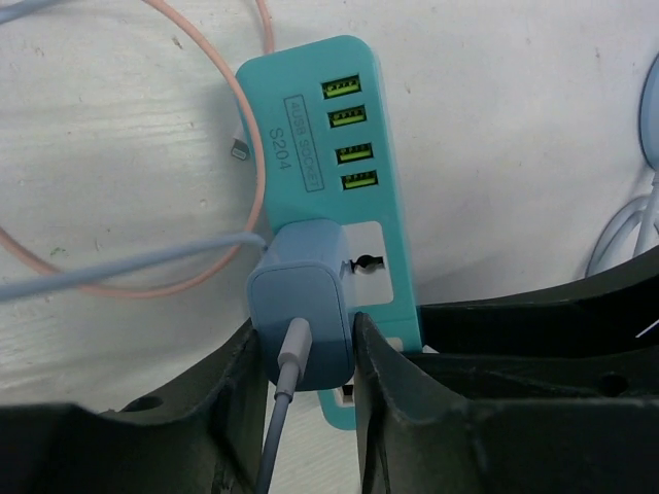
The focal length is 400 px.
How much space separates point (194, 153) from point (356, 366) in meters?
0.111

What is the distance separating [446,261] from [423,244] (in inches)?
0.80

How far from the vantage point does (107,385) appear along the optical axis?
159 mm

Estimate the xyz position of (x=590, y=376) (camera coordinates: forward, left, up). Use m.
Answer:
(0.124, -0.079, -0.039)

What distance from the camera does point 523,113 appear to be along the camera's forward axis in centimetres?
23.4

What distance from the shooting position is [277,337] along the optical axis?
119 mm

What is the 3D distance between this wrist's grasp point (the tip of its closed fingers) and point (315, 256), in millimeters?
41

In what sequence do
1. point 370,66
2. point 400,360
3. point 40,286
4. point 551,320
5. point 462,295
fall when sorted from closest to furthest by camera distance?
point 400,360, point 370,66, point 40,286, point 551,320, point 462,295

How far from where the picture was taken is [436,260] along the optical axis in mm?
225

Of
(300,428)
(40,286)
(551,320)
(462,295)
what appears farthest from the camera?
(462,295)

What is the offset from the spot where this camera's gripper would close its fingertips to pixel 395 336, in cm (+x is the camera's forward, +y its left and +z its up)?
(1.0, -3.2, -0.9)

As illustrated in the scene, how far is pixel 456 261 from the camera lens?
9.13 inches

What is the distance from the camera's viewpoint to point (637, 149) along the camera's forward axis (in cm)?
29.3

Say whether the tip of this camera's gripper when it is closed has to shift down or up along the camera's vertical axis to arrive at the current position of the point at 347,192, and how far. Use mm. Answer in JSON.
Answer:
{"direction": "up", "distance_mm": 44}

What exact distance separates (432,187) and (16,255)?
18.3 centimetres

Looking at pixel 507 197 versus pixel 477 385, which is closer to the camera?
pixel 477 385

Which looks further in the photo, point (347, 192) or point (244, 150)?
point (244, 150)

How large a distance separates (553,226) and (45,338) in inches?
11.14

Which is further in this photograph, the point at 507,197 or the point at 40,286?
the point at 507,197

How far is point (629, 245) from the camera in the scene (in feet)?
1.016

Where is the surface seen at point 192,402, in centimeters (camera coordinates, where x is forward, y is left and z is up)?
(7.2, 2.6, -2.8)

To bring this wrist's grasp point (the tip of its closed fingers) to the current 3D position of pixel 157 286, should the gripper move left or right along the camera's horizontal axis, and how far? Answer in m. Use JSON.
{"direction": "left", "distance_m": 0.064}

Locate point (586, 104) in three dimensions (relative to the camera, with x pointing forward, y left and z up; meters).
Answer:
(0.258, -0.163, 0.095)

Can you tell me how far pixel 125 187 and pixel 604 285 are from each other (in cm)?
18.8

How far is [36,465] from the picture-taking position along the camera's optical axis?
0.101 feet

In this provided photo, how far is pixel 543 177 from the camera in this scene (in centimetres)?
25.2
